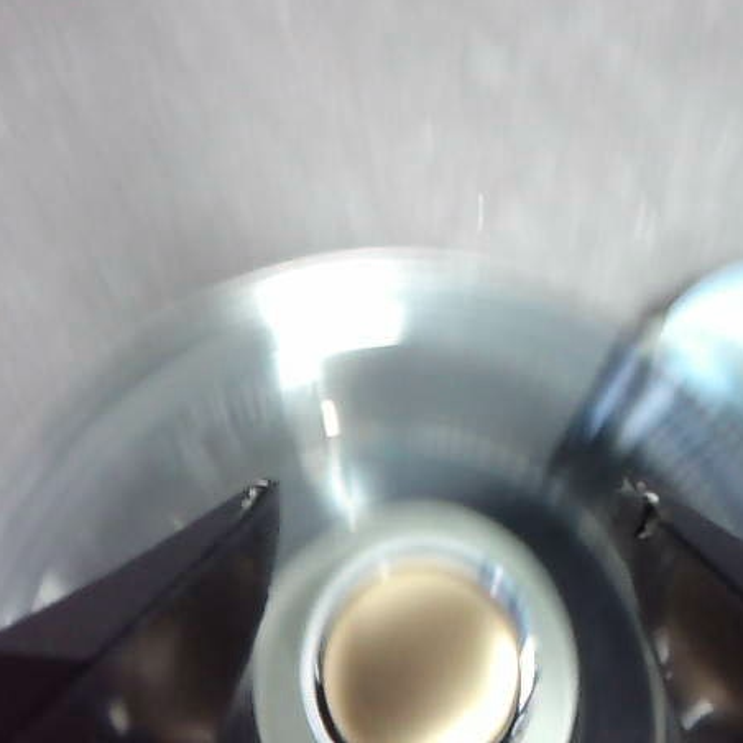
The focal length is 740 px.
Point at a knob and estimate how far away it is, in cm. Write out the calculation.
Location: (413, 663)
Opposite edges: (323, 651), (518, 651)
Size in pixels = 518 - 323 = 195 px
Real size ≈ 3.8 cm
Depth = focal length × real size / size in pixels = 740 × 3.8 / 195 = 14.4 cm
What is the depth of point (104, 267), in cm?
39.2
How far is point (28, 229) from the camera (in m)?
0.400
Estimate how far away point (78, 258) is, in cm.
39.4
